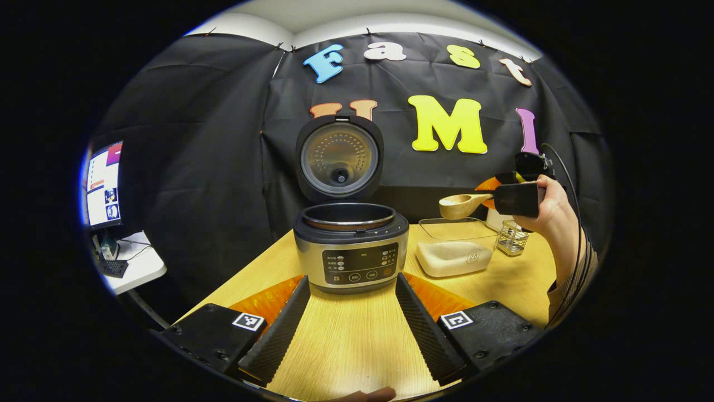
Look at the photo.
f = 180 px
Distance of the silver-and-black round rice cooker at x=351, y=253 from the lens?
235 mm
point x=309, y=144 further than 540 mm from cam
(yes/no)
no
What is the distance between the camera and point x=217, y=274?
548 mm
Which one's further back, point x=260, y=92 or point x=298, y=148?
point x=260, y=92
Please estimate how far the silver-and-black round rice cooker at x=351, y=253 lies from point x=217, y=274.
750 mm
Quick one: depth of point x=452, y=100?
512 mm
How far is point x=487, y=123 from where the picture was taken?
483 mm
